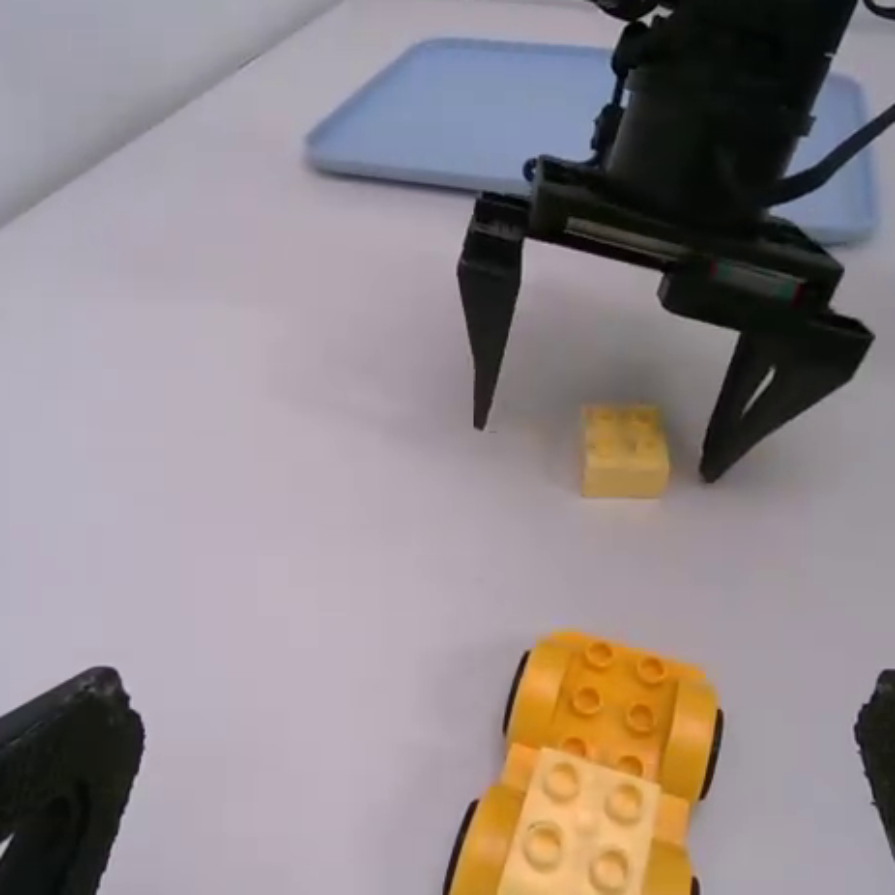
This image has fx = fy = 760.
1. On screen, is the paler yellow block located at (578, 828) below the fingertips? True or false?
True.
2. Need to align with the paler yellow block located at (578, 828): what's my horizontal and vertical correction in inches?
The offset is 0.8 in right and 3.6 in down.
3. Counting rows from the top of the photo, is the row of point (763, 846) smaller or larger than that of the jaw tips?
The row number is larger for point (763, 846).
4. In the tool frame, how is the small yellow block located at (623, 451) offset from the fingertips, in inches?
Using the gripper's own axes, the move from the fingertips to the small yellow block located at (623, 451) is 2.1 in right, 2.5 in down and 7.7 in forward.
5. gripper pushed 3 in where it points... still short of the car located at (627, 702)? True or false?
True.
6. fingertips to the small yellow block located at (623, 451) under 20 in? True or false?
True.
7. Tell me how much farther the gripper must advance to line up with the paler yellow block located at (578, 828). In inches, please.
Roughly 2.0 in ahead of the tips.
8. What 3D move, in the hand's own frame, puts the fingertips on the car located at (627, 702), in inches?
The hand-frame displacement from the fingertips to the car located at (627, 702) is 1.6 in right, 3.8 in down and 3.8 in forward.
